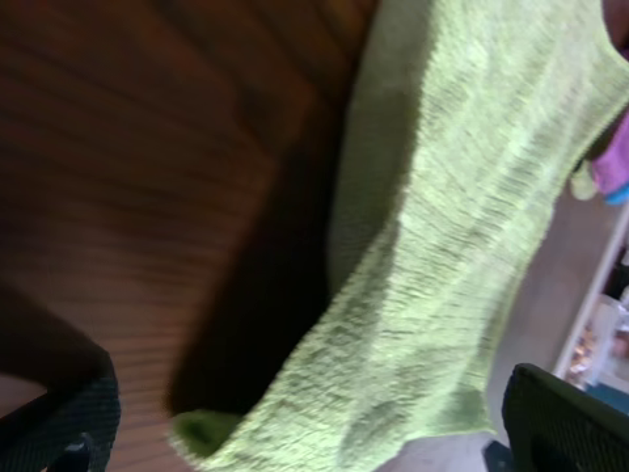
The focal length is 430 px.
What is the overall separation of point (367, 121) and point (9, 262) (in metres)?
0.088

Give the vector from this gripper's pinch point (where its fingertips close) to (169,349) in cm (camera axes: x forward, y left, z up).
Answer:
(1.2, 3.3, 0.5)

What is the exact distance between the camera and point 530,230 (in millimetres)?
306

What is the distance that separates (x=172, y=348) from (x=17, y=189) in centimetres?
5.4

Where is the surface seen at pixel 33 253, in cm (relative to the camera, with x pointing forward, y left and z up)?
(7.6, 5.1, -0.3)

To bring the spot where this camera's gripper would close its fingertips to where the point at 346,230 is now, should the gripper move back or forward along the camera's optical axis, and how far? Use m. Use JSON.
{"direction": "forward", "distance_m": 0.022}

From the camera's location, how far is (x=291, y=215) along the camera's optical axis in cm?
12.5

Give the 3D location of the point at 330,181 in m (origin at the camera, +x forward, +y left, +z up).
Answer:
(0.133, -0.005, 0.017)

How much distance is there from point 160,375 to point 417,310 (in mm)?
131

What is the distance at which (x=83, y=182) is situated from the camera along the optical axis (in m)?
0.078

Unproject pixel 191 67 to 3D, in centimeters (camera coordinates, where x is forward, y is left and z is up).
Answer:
(8.6, 2.5, 3.5)

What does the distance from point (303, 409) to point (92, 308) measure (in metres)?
0.054

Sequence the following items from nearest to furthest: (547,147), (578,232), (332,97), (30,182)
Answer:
(30,182) < (332,97) < (547,147) < (578,232)

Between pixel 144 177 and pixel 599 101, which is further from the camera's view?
pixel 599 101

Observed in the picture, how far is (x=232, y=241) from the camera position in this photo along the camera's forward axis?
11.1cm

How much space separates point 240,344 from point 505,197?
7.10 inches

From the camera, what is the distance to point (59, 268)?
3.15 inches

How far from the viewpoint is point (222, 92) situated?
0.094 meters

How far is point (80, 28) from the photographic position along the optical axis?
6.9cm

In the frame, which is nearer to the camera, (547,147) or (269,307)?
(269,307)

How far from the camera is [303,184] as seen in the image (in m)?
0.124

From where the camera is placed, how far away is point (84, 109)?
0.243ft

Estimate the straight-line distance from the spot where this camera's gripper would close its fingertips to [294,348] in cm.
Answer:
5.5

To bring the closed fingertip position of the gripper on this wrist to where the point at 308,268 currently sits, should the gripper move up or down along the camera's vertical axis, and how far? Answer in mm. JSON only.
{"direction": "up", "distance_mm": 23}

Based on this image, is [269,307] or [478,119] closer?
[269,307]

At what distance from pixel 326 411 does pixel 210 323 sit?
0.126 ft

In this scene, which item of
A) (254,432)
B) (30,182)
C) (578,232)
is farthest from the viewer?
(578,232)
